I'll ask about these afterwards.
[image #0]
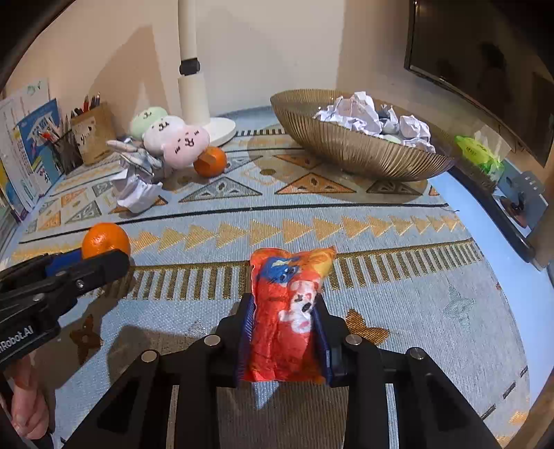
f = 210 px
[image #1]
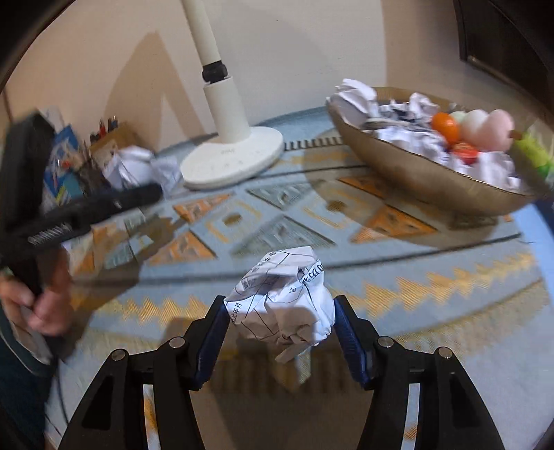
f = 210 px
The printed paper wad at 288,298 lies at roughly 9.8cm from the camera.
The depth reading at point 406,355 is 6.1cm.
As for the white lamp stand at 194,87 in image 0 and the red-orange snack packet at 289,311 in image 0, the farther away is the white lamp stand.
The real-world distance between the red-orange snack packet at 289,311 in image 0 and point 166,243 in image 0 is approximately 12.9cm.
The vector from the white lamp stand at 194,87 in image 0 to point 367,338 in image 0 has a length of 39.7cm.
